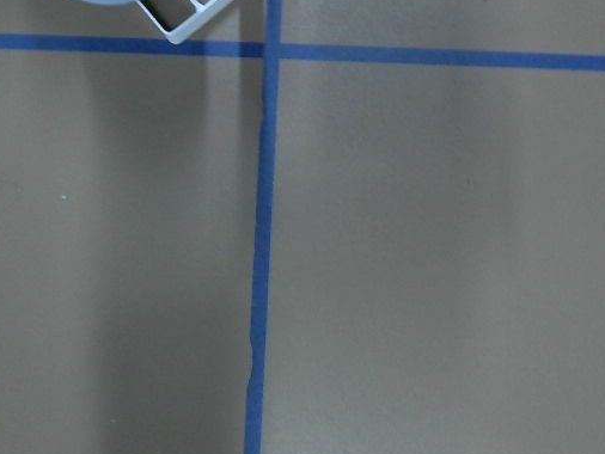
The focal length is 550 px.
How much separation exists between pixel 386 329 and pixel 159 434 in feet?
0.506

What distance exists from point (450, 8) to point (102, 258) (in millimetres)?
272

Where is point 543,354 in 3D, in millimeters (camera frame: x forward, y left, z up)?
(335, -149, -79)

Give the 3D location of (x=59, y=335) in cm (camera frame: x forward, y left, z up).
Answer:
(35.1, 15.1, -6.7)

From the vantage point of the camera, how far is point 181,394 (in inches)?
13.56

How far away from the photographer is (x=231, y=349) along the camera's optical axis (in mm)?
345

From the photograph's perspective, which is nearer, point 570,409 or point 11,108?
point 570,409

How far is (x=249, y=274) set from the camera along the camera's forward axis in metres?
0.347

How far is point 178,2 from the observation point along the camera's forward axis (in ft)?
1.177

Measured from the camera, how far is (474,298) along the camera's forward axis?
339 millimetres

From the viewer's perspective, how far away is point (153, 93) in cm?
35.6

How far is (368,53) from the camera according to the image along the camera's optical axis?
0.352 meters

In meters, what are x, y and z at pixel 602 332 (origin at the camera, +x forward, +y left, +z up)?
(0.334, -0.186, -0.066)

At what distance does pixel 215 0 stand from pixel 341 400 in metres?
0.265

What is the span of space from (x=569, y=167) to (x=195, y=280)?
0.246 metres

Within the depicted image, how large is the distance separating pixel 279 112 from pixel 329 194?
0.201ft

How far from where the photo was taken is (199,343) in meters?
0.346

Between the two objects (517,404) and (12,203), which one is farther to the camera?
(12,203)

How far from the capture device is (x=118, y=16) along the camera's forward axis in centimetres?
36.1

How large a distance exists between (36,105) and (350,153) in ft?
0.664
